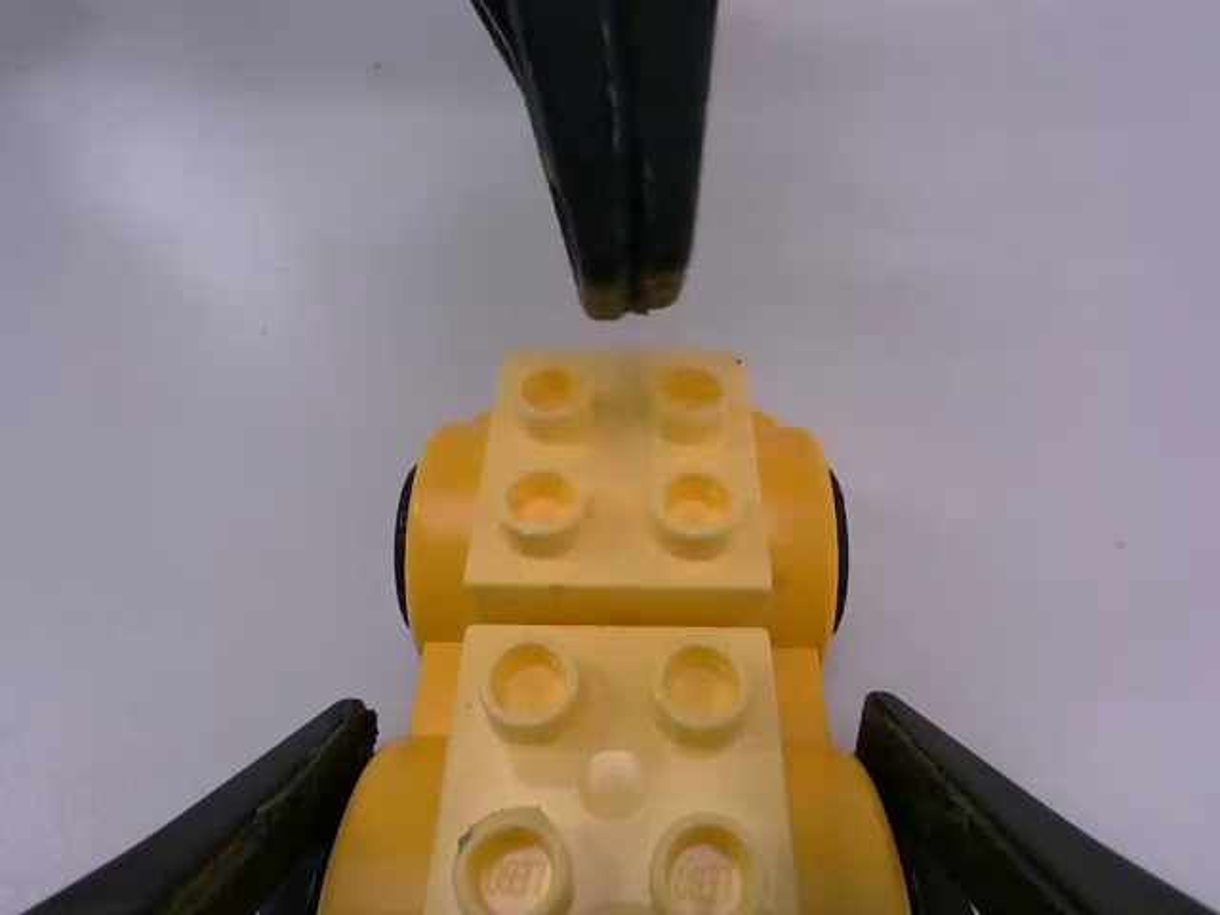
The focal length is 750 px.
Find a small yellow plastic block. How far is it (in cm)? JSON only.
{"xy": [612, 782], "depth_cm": 7.1}
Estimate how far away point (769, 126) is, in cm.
21.7
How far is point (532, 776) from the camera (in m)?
0.07
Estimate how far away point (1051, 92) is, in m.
0.23
